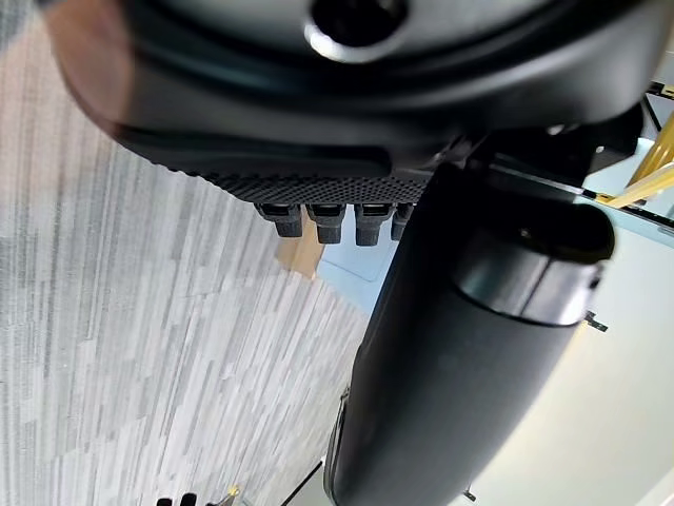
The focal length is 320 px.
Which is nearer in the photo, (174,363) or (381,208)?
(381,208)

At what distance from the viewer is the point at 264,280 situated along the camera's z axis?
47.30 inches

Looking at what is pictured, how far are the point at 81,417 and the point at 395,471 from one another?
1104 mm

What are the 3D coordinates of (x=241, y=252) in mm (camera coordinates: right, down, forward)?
(-360, -46, 1028)

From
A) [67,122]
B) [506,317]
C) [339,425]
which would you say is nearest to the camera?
[506,317]

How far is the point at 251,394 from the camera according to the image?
1.531 m

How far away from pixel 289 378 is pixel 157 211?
1326mm

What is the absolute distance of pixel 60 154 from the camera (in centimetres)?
55.1

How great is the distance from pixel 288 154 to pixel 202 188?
850mm

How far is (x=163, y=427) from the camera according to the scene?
1115mm

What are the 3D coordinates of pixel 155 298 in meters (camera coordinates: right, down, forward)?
(-0.525, 0.085, 0.847)

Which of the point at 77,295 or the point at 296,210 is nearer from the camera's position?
the point at 296,210

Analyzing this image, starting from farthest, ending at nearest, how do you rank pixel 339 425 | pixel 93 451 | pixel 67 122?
pixel 93 451 → pixel 67 122 → pixel 339 425

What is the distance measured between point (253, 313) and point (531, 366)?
126.0cm

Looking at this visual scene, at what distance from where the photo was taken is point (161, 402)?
1.050m

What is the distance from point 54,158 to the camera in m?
0.545

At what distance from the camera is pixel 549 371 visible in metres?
0.061

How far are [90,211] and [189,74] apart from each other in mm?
771

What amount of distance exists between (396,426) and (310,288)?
4.736ft

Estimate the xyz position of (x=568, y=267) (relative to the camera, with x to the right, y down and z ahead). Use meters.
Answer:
(0.032, 0.000, 0.048)

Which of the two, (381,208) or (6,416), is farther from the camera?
(6,416)

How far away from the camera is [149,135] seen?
5.8 cm

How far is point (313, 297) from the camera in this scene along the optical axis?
5.174 feet
